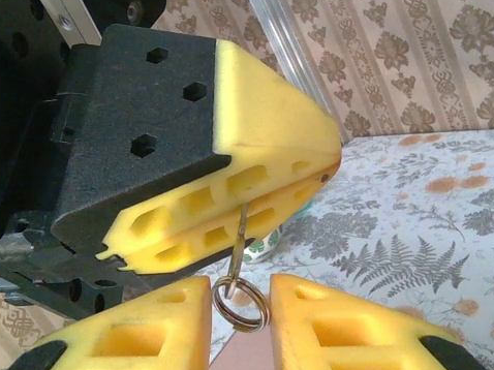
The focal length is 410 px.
(1) To center the key seen at (x=242, y=227) on the gripper's axis, what sideways and vertical motion is required?
Solution: 0.1 cm right and 0.9 cm up in the gripper frame.
(2) How much more forward travel do the fingers need to be level with the key seen at (x=242, y=227)?
Solution: Looks like 1.4 cm.
